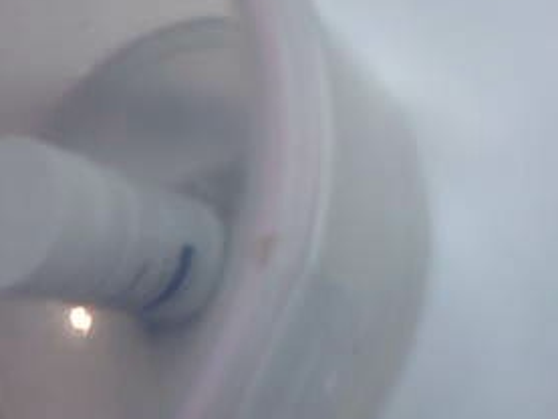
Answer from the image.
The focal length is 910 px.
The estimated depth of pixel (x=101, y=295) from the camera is 8.1 inches.
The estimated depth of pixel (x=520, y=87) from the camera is 8.4 inches.
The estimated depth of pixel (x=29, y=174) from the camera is 7.6 inches.
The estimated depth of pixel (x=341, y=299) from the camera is 8.9 inches.
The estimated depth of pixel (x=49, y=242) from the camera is 7.3 inches.
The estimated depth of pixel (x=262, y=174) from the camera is 5.9 inches.
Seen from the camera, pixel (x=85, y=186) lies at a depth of 7.6 inches.
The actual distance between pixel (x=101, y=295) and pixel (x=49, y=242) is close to 1.0 inches.
